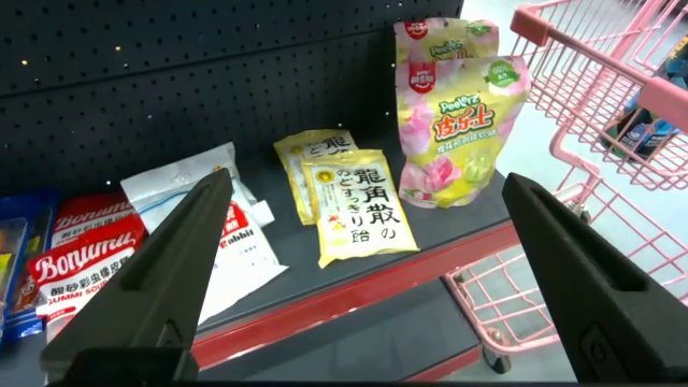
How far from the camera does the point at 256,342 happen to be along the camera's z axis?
1.368 ft

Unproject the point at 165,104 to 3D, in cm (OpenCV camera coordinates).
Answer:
(-25.1, -13.6, 49.6)

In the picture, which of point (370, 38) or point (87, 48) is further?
point (370, 38)

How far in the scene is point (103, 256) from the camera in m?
0.402

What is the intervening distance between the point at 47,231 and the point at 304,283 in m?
0.351

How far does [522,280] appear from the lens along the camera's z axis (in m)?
1.009

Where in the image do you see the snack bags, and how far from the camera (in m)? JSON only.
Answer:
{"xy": [355, 199], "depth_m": 0.496}

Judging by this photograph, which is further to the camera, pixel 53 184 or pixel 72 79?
pixel 53 184

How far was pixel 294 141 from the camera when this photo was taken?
1.943ft

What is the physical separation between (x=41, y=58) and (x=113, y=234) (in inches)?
8.66

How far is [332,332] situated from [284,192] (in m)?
0.406

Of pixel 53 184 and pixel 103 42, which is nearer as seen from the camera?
pixel 103 42

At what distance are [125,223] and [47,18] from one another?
240mm

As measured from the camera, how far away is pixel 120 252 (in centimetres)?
40.3

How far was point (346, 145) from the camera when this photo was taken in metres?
0.580

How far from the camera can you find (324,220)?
0.470m

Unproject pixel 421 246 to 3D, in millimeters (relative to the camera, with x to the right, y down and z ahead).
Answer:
(106, 62, 477)

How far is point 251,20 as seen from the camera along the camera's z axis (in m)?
0.468
